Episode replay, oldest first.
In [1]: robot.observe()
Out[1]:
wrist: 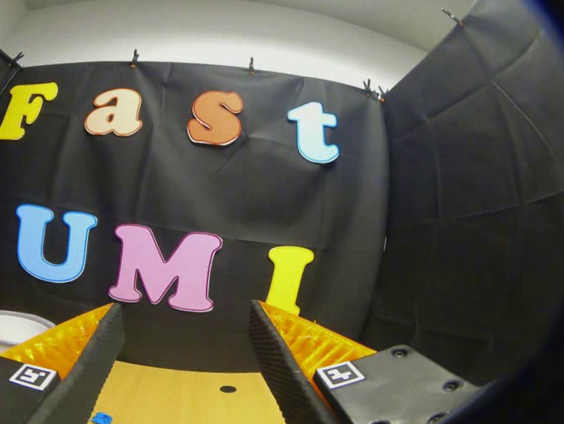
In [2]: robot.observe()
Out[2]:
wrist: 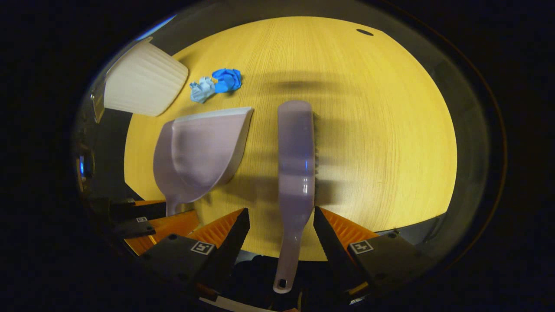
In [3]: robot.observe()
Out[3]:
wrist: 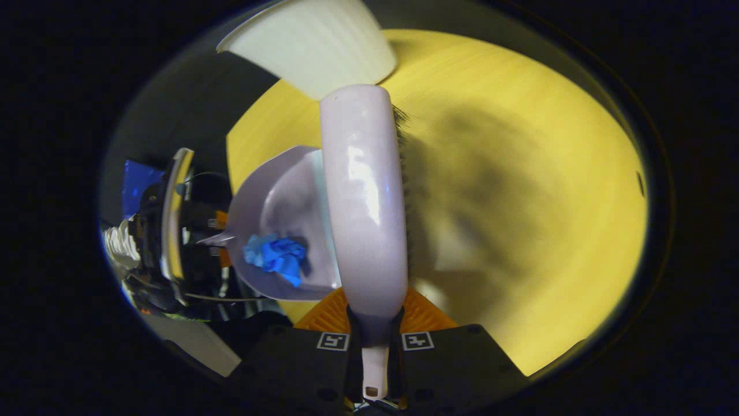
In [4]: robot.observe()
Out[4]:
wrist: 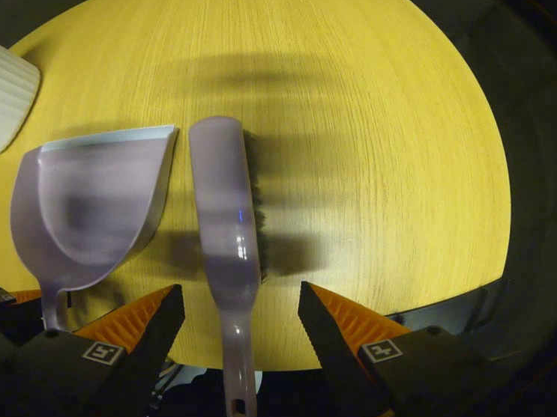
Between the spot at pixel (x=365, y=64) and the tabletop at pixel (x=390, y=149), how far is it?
It comes to 11.0 cm.

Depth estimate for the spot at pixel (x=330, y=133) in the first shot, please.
Depth: 120.0 cm.

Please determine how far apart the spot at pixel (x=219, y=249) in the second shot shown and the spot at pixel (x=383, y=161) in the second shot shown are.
It's about 19.6 cm.

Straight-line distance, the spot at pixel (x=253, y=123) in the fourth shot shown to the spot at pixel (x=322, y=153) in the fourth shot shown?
Roughly 6.3 cm in a straight line.

